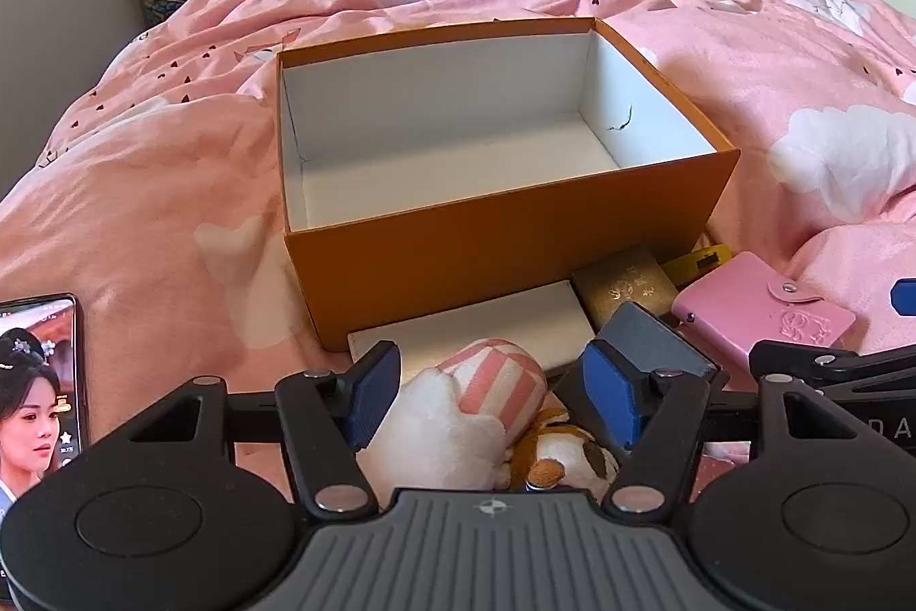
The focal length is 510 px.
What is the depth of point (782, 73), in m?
0.399
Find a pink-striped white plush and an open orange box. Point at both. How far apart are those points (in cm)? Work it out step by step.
Pink-striped white plush: pixel (476, 388), depth ~ 23.3 cm
Open orange box: pixel (510, 245), depth ~ 29.8 cm
Offset in the image plane ~ 6.9 cm
Depth offset = 29.8 - 23.3 = 6.5 cm
Straight-line distance = sqrt(offset in the image plane**2 + depth offset**2) = sqrt(6.9**2 + 6.5**2) = 9.5 cm
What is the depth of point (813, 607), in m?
0.035
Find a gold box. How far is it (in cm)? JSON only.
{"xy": [625, 283], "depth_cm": 32.5}
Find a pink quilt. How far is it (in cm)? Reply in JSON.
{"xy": [152, 184], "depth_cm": 28.6}
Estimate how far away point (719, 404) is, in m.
0.089
